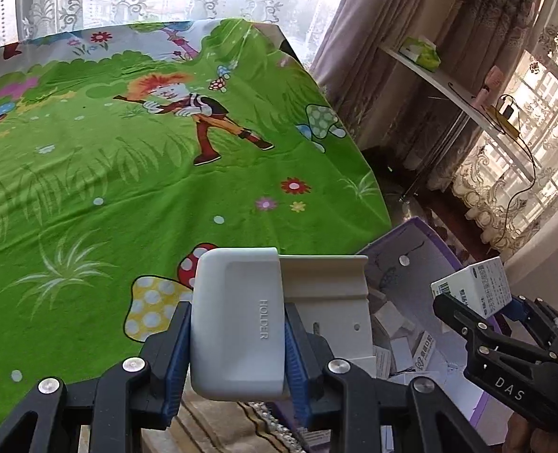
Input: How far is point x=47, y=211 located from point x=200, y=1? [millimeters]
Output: 652
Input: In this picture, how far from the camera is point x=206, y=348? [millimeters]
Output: 93
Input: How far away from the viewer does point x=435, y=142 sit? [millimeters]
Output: 1377
